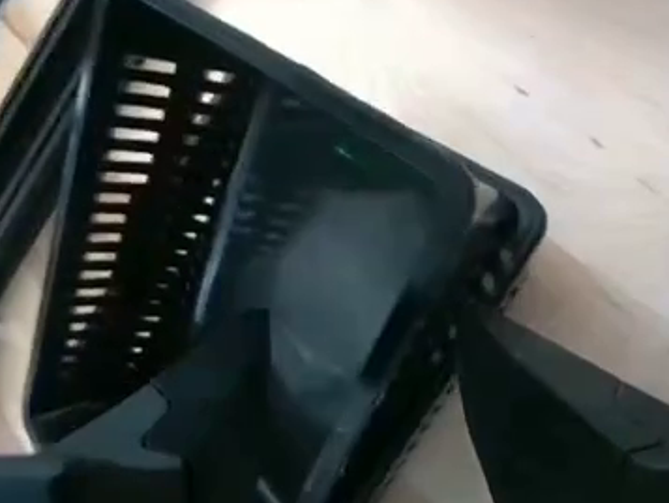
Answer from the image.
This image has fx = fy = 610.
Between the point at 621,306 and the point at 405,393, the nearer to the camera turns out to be the point at 405,393.
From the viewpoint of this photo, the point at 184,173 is 201 millimeters away.
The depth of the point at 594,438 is 66 millimeters.
